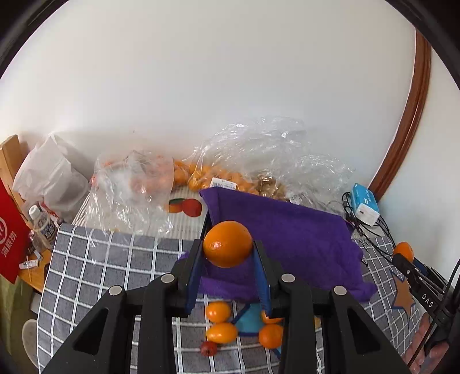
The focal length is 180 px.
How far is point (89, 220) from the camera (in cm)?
24.3
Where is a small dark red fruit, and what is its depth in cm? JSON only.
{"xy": [208, 348], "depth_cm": 16.3}
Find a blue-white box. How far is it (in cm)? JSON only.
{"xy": [364, 206], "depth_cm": 42.2}
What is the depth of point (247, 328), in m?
0.21
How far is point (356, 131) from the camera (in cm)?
41.7
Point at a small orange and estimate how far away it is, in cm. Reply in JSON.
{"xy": [227, 244], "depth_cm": 10.3}
